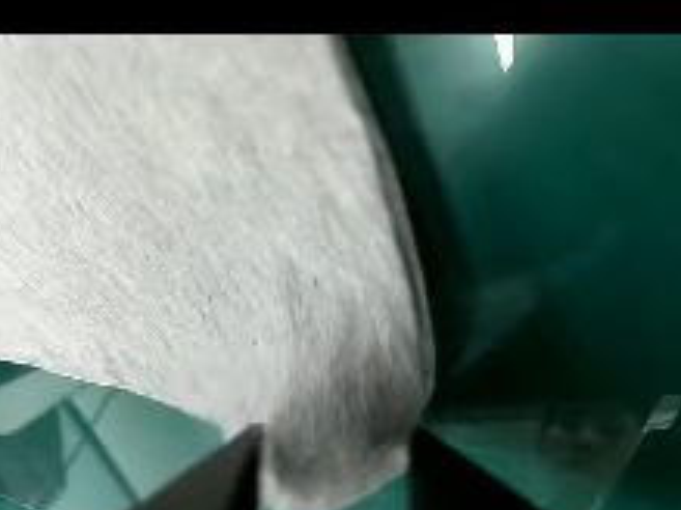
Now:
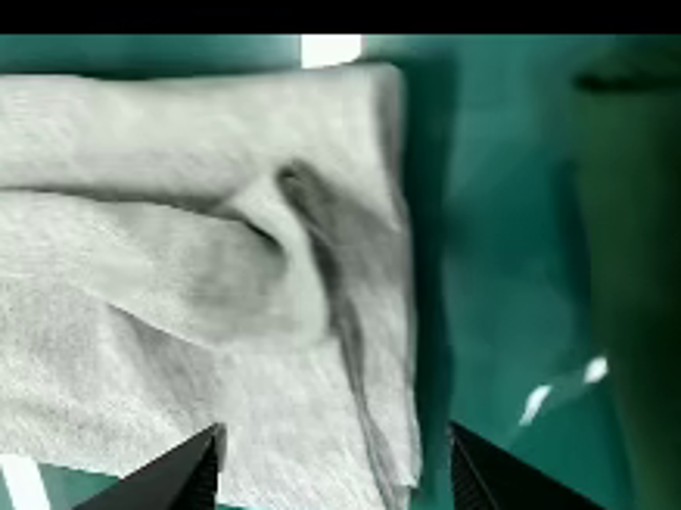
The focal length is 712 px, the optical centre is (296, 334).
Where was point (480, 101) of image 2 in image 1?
out of view
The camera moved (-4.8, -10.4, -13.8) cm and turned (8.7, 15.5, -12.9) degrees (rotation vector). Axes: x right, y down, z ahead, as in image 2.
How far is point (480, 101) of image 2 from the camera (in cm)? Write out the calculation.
Same point in image 1: out of view, so can't triangulate
Depth by eye ≈ 18.3 cm
